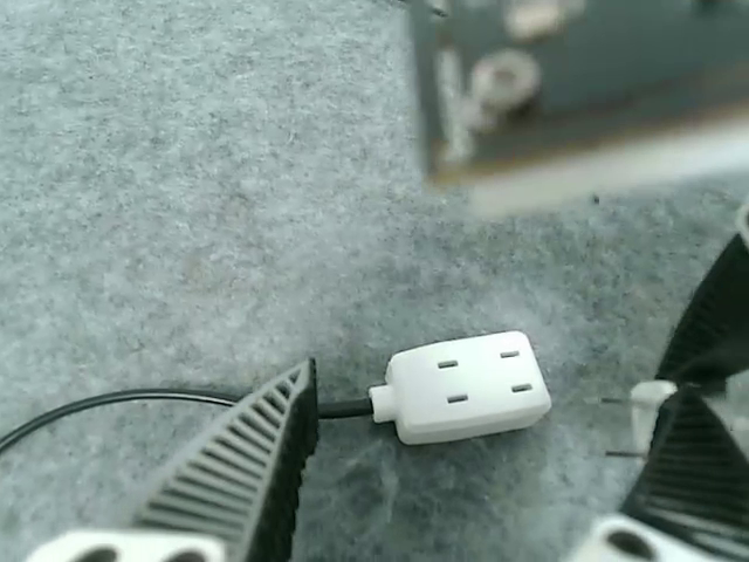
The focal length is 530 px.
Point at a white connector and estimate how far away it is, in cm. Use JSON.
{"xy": [472, 386], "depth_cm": 16.9}
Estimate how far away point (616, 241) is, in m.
0.233
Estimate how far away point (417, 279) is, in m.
0.209
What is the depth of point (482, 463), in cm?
17.5
